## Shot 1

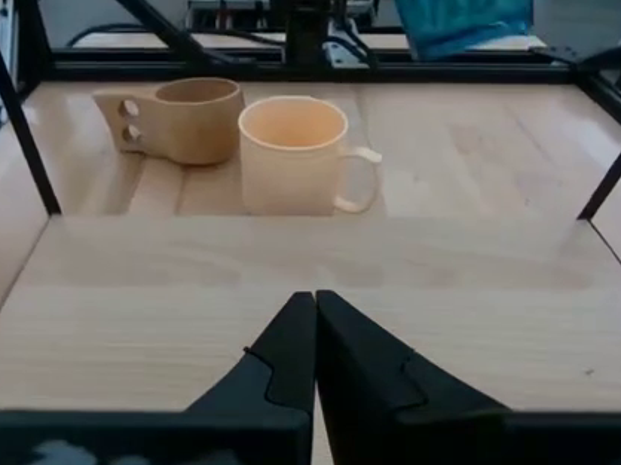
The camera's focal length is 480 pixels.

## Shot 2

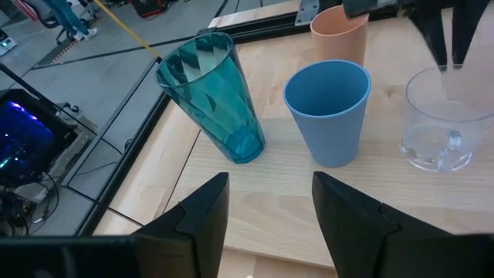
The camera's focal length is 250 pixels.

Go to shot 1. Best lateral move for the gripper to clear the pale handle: left.
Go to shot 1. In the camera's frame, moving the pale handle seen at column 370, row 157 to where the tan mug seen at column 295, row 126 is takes 54 mm left, 31 mm up and 43 mm forward.
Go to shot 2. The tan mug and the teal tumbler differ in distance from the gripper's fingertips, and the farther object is the tan mug.
